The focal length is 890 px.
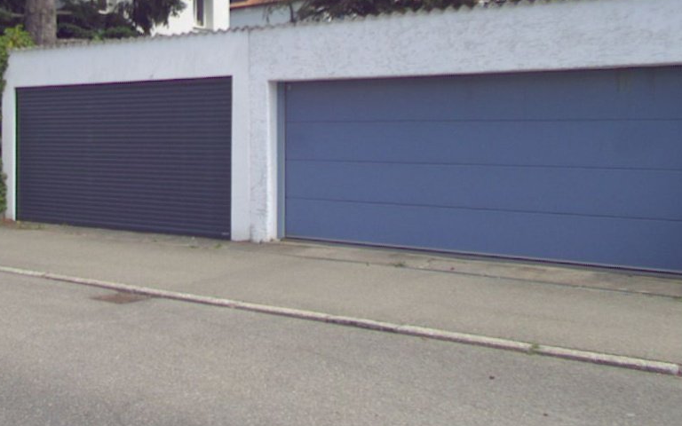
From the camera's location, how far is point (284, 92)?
12.5 metres

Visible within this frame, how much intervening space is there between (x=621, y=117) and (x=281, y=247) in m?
4.64

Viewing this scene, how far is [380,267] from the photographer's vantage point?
11101mm

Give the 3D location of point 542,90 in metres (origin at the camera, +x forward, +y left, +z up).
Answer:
(10.94, -2.26, 1.40)

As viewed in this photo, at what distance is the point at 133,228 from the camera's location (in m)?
13.7

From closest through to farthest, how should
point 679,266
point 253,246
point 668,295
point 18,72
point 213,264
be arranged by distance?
point 668,295 < point 679,266 < point 213,264 < point 253,246 < point 18,72

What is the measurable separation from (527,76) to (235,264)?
412 centimetres

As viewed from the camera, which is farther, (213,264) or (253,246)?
(253,246)

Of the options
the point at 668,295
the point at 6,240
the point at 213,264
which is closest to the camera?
the point at 668,295

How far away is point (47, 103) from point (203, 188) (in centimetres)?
359

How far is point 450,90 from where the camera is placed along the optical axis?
11431 millimetres

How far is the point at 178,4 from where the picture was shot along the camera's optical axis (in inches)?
813

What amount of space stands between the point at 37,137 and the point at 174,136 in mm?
3024

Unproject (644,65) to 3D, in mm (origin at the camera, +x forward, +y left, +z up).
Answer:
(10098, -3102, 1534)

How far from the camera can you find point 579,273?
10.7m

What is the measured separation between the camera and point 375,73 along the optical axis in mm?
11525

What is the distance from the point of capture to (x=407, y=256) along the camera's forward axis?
39.0 feet

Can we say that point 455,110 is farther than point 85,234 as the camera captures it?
No

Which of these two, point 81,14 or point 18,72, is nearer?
point 18,72

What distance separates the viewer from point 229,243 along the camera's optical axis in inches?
506

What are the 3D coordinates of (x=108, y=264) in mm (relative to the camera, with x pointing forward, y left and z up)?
(11217, 2973, -669)

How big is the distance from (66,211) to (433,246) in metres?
6.33

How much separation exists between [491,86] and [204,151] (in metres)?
4.20
